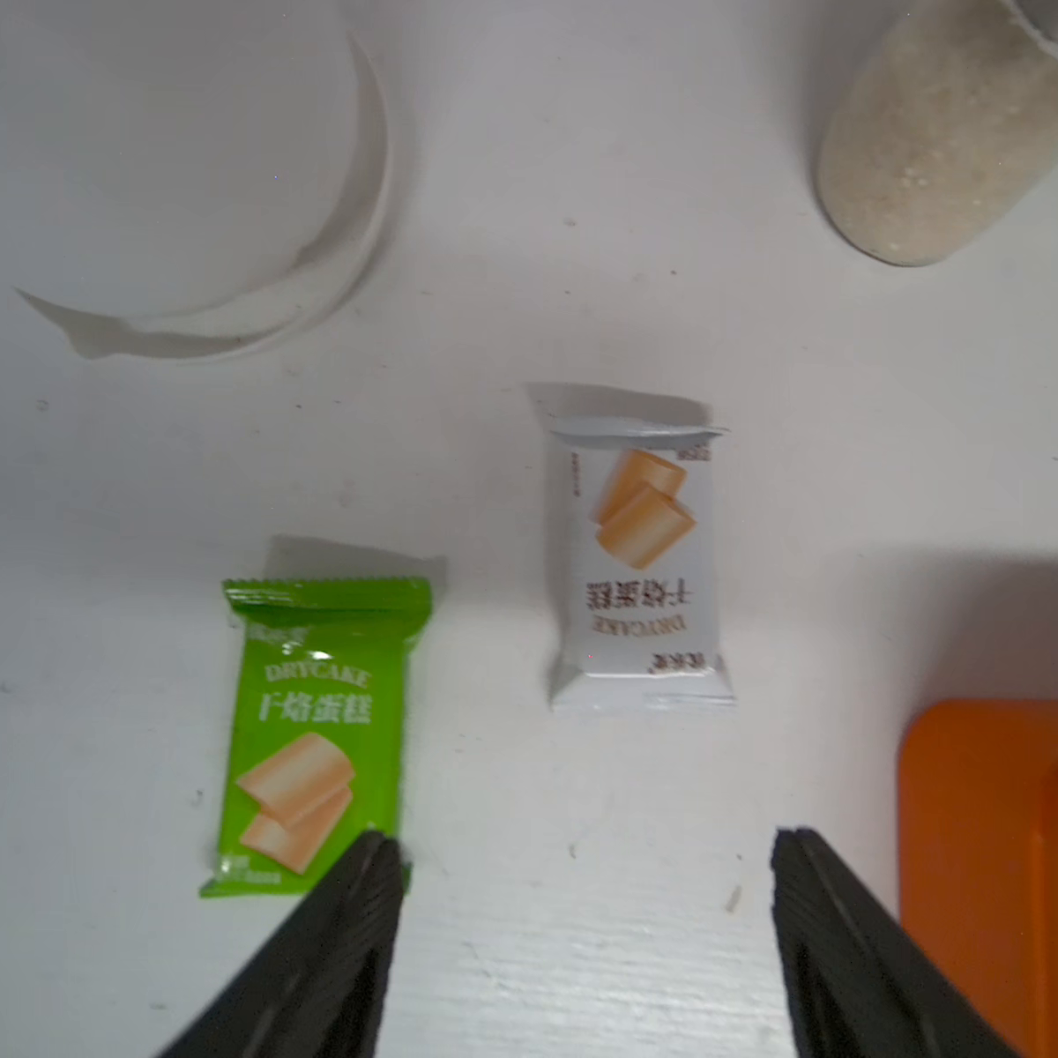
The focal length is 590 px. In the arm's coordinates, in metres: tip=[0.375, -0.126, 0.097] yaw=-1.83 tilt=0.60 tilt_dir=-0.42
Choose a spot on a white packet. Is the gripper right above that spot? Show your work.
White packet: at (639, 557)
Going straight down, the gripper lands at: (560, 735)
Error right in the picture ~ 0.022 m
Error up in the picture ~ 0.048 m
Picture right, in the arm's axes = (cos(yaw), sin(yaw)) = (cos(-1.83), sin(-1.83)) = (-0.256, -0.967)
Picture up, in the arm's axes = (-sin(yaw), cos(yaw)) = (0.967, -0.256)
Move = error right * picture right + error up * picture up = 0.022 * (-0.256, -0.967) + 0.048 * (0.967, -0.256) = (0.041, -0.034) m
New position = tip + move = (0.375, -0.126) + (0.041, -0.034) = (0.416, -0.160) m
Length of the move = sqrt(0.041**2 + (-0.034)**2) = 0.053 m
Lined up (within 0.02 m)? 0.053 >= 0.02, so no
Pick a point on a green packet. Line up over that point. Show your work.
Green packet: at (321, 724)
Going straight down, the gripper lands at: (560, 735)
Error right in the picture ~ -0.065 m
Error up in the picture ~ 0.007 m
Picture right, in the arm's axes = (cos(yaw), sin(yaw)) = (cos(-1.83), sin(-1.83)) = (-0.256, -0.967)
Picture up, in the arm's axes = (-sin(yaw), cos(yaw)) = (0.967, -0.256)
Move = error right * picture right + error up * picture up = -0.065 * (-0.256, -0.967) + 0.007 * (0.967, -0.256) = (0.023, 0.061) m
New position = tip + move = (0.375, -0.126) + (0.023, 0.061) = (0.398, -0.065) m
Length of the move = sqrt(0.023**2 + 0.061**2) = 0.065 m
Lined up to begin with (within 0.02 m)? 0.065 >= 0.02, so no
